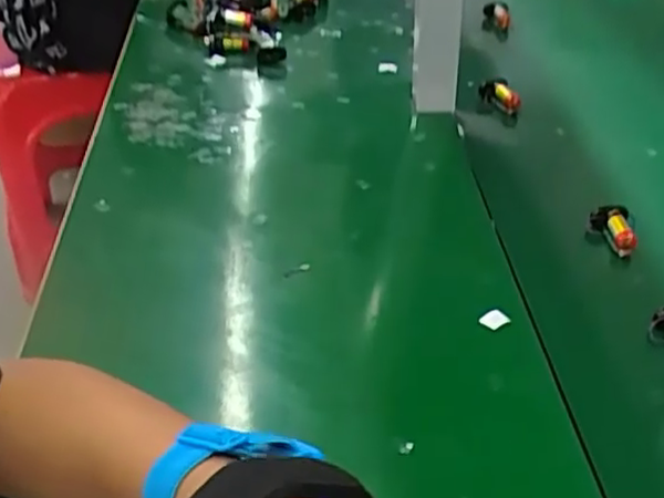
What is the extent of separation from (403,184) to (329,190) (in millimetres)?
67

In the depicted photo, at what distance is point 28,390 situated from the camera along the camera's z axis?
1.089ft

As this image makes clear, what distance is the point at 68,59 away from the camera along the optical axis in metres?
1.371

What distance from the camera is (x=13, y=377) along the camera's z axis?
13.47 inches

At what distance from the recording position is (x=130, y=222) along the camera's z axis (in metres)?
0.594

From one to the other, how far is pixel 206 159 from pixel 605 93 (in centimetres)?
54.7

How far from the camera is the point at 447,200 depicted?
0.615 m

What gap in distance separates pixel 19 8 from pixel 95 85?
0.168m

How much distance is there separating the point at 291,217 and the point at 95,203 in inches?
6.14

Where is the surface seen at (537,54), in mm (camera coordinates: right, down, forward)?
(274, -257, 964)

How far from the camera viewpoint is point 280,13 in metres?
0.937

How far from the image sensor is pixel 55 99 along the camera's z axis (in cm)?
144.2

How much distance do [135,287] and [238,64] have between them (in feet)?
1.233

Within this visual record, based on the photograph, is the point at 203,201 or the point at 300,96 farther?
the point at 300,96

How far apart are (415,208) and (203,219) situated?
17.2 cm

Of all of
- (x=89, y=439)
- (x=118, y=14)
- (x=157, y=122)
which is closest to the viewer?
(x=89, y=439)

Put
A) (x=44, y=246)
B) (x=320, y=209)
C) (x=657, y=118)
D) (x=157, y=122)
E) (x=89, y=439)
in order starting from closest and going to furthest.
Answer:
(x=89, y=439)
(x=320, y=209)
(x=157, y=122)
(x=657, y=118)
(x=44, y=246)

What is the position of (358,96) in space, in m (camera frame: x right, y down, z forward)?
(0.030, -0.162, 0.797)

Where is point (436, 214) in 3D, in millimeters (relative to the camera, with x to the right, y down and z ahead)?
(87, -28, 603)

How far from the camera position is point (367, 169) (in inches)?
26.60

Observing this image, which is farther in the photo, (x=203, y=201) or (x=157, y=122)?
(x=157, y=122)

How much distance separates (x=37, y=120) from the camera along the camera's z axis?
1.496m

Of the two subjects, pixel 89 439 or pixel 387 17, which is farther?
pixel 387 17
